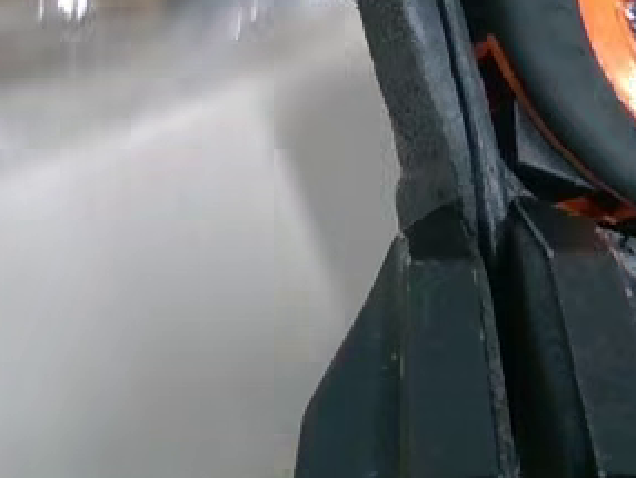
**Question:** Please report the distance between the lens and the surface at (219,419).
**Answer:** 16.4 centimetres

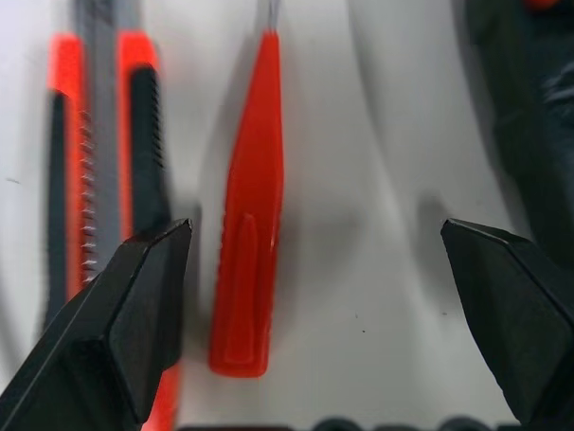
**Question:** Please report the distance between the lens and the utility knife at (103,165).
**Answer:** 9.8 centimetres

